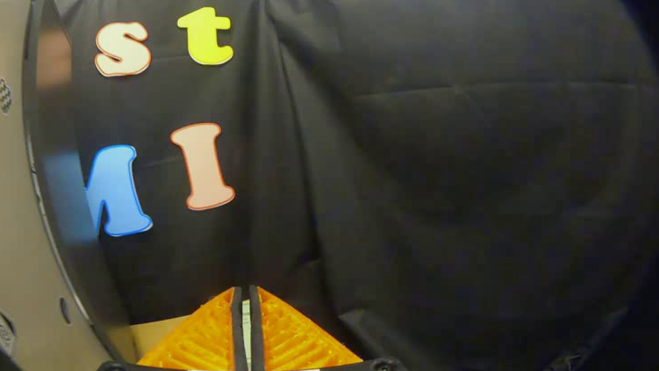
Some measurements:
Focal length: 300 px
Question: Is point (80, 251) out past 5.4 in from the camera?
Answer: Yes

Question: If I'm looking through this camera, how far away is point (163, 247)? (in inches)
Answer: Around 30.8 in.

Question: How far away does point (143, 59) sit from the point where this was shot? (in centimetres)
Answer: Somewhere near 69.9 cm.

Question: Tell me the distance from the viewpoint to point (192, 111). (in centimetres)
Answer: Looks like 83.2 cm.

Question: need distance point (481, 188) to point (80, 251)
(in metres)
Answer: It's about 0.913 m.

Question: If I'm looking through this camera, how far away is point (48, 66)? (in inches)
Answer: Roughly 9.3 in from the viewpoint.

